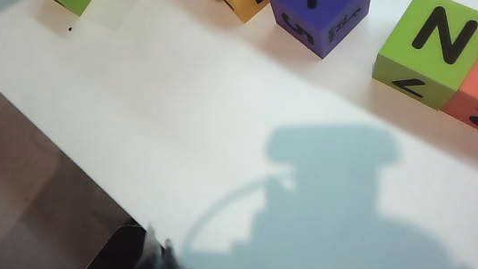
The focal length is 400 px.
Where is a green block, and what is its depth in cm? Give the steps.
Location: (426, 60)
Endpoints: (408, 95), (455, 3)
Size in the image = √((455 - 408)² + (95 - 3)²) = 103 px
Actual size ≈ 6.6 cm
Distance from the camera = focal length · actual size / size in the image = 400 · 6.6 / 103 = 25.6 cm
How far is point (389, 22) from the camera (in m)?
0.309
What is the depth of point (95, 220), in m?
1.299
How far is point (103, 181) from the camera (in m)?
0.350
